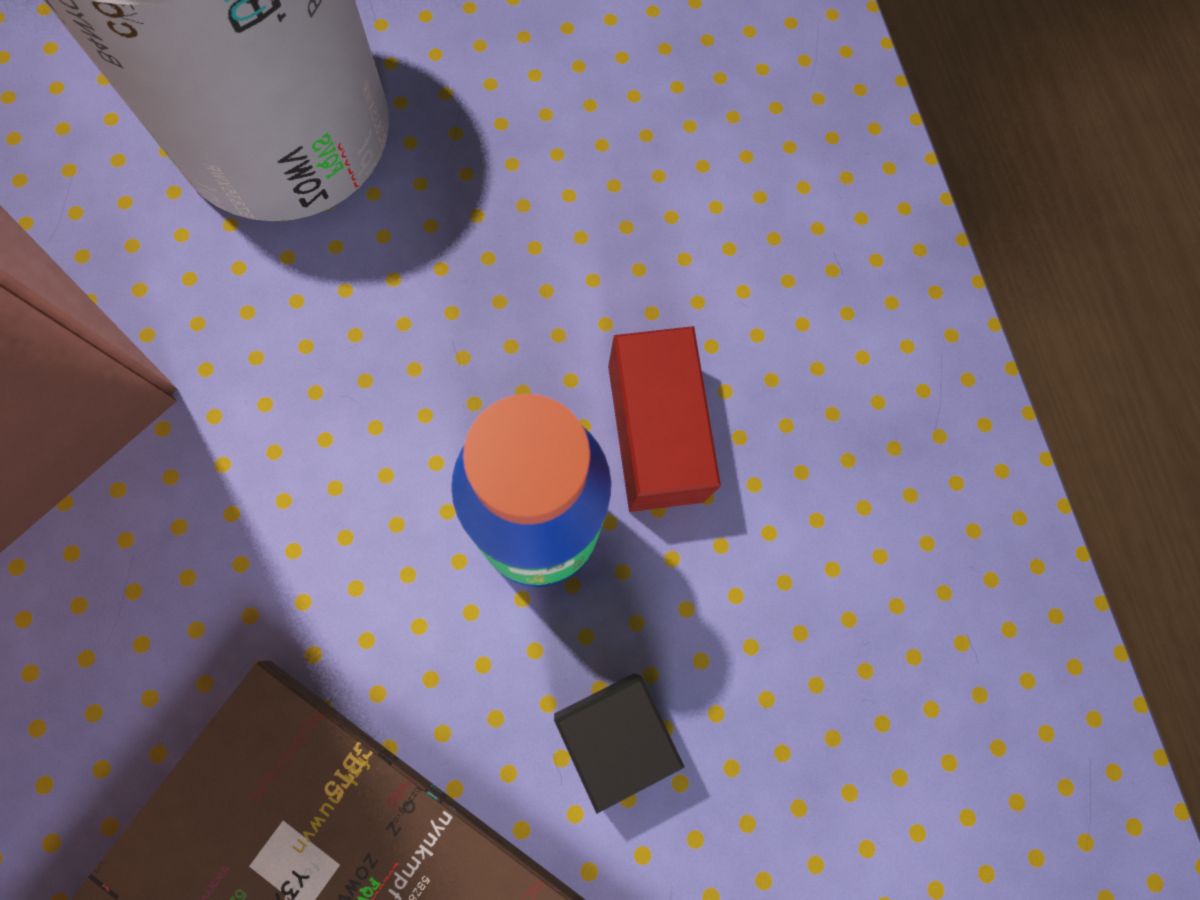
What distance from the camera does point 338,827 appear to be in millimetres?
295

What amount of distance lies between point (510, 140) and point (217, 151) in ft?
0.397

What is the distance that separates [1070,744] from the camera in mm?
326

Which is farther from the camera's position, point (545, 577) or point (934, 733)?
point (934, 733)

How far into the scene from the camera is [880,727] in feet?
1.064

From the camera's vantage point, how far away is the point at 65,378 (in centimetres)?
27.9

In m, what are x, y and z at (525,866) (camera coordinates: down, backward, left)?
(0.142, -0.296, 0.025)

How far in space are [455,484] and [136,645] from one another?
16.4cm

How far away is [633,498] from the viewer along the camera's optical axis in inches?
12.37

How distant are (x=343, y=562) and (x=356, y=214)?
14.4 centimetres

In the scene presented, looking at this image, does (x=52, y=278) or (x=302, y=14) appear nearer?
(x=302, y=14)

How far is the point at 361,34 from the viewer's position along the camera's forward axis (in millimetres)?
314

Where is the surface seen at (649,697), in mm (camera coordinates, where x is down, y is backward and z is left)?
(83, -292, -17)

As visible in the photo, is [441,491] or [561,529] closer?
[561,529]

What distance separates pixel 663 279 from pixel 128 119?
9.27 inches

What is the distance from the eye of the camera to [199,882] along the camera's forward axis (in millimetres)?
289

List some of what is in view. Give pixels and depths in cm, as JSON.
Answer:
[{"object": "block", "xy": [662, 419], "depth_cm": 30.7}]

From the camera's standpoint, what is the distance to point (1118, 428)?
3.405 ft
